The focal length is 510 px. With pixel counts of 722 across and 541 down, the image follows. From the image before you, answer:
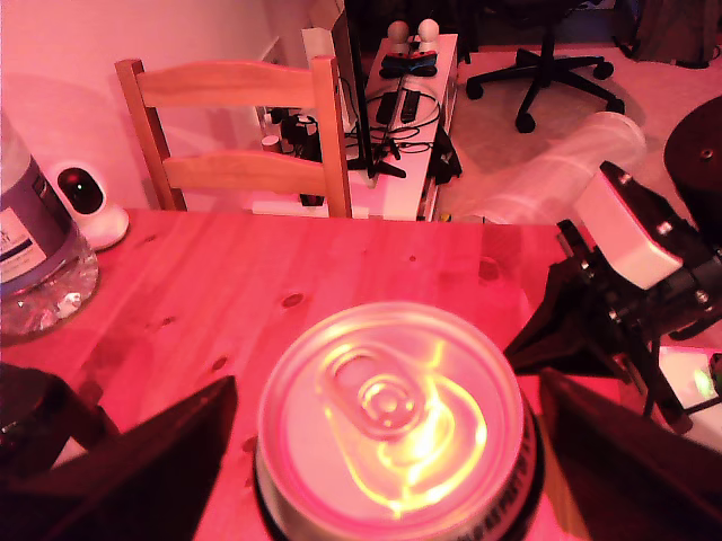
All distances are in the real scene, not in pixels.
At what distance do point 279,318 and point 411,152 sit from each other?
945 millimetres

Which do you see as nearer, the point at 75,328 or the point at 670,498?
the point at 670,498

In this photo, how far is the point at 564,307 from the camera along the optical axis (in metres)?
0.35

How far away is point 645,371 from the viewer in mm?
300

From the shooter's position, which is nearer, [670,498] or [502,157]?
[670,498]

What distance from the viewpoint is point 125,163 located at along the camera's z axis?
0.88 metres

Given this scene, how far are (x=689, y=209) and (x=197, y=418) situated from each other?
0.28 metres

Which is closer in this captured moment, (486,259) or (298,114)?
(486,259)

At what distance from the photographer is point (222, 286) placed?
633mm

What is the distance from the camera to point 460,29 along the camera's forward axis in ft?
7.96

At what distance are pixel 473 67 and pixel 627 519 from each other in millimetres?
2774

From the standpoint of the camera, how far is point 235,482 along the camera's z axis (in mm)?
454

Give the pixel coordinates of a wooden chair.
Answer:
(238, 123)

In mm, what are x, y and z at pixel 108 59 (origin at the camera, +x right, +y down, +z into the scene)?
(-422, -354, 832)

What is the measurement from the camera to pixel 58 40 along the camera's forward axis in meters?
0.73

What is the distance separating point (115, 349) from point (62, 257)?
0.12m

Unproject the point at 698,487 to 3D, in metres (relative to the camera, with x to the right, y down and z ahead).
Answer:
(0.050, 0.032, 0.077)

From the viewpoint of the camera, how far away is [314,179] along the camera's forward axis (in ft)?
2.54
